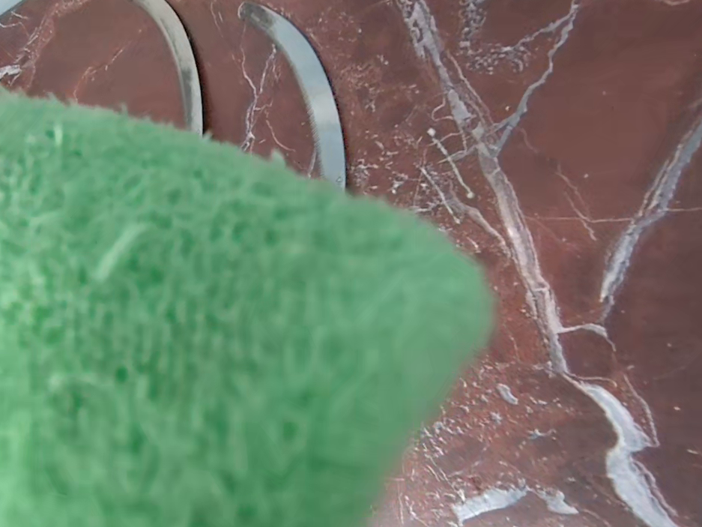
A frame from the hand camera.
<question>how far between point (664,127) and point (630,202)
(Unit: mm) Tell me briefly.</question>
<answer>As the crow flies, point (664,127) to point (630,202) is 29 millimeters.</answer>
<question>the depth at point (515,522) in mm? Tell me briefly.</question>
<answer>The depth of point (515,522) is 265 millimeters.</answer>
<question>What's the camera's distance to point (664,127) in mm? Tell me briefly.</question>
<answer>From the viewpoint of this photo, point (664,127) is 246 millimeters away.</answer>
